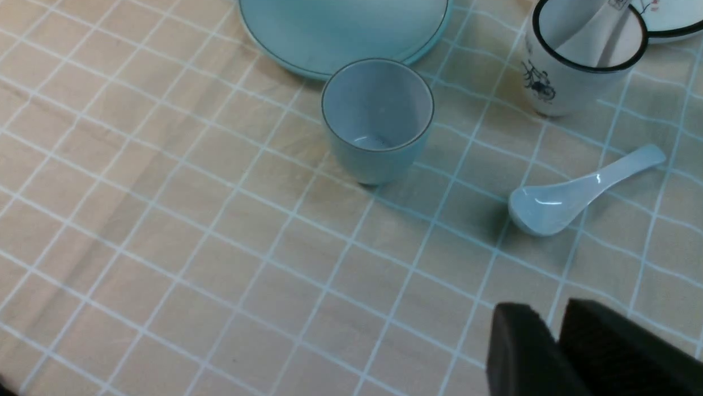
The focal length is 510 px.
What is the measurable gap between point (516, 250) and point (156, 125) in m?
0.29

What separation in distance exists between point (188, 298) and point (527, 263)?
237 mm

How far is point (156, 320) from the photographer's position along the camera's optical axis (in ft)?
1.14

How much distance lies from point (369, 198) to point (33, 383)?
25.3 cm

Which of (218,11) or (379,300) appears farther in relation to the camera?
(218,11)

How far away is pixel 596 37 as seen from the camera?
0.38 m

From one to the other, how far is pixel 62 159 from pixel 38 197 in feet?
0.11

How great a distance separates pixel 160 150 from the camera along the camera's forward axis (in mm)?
402

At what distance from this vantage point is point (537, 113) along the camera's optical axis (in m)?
0.41

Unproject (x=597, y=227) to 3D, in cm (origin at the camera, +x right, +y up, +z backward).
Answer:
(17.9, -2.1, -37.3)

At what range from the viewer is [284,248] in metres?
0.37

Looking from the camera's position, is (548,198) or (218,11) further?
(218,11)

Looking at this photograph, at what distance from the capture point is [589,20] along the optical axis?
14.80 inches

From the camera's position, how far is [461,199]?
0.38 metres

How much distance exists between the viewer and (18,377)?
1.095ft

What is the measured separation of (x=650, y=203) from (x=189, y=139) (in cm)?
35.3

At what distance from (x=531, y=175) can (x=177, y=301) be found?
274 millimetres

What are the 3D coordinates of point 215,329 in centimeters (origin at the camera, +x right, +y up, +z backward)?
(-9.1, -8.8, -34.5)

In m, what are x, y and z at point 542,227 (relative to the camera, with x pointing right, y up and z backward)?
(0.133, -0.021, -0.357)

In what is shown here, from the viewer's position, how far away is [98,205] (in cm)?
38.3

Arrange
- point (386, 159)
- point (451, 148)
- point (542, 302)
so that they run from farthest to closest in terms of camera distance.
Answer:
point (451, 148)
point (542, 302)
point (386, 159)

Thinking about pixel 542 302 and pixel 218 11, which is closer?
pixel 542 302

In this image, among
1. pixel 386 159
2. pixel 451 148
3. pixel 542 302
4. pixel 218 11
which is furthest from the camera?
pixel 218 11
